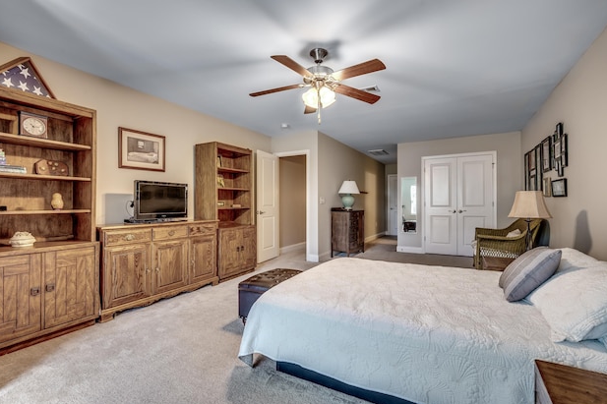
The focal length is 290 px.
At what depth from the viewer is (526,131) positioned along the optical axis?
4.88m

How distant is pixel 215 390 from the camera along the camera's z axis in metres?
1.71

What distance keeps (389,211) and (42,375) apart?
346 inches

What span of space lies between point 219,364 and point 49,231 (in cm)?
217

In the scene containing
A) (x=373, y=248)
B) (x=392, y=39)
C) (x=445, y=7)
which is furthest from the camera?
(x=373, y=248)

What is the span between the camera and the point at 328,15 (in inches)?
79.7

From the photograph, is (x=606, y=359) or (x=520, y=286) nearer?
(x=606, y=359)

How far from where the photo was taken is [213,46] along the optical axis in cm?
243

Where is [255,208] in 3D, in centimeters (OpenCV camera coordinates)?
(-85, 12, 507)

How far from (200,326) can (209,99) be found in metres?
2.72

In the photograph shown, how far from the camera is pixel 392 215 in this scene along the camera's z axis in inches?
367

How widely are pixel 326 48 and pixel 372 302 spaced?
81.4 inches

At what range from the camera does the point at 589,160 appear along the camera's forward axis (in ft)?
7.96

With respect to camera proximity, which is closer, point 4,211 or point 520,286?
point 520,286

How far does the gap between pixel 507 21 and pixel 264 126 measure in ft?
11.8

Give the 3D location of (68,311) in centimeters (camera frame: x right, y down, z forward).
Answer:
(-202, 94, 246)

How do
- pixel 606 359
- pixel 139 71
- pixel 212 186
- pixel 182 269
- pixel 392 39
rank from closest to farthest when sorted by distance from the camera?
pixel 606 359, pixel 392 39, pixel 139 71, pixel 182 269, pixel 212 186

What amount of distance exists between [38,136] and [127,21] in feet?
4.48

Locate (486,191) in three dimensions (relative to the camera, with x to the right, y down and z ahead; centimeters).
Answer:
(360, -21, 563)

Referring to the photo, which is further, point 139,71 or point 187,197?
point 187,197

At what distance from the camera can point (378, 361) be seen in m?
1.39

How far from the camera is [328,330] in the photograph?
152 cm

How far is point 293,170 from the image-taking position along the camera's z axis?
6.72m
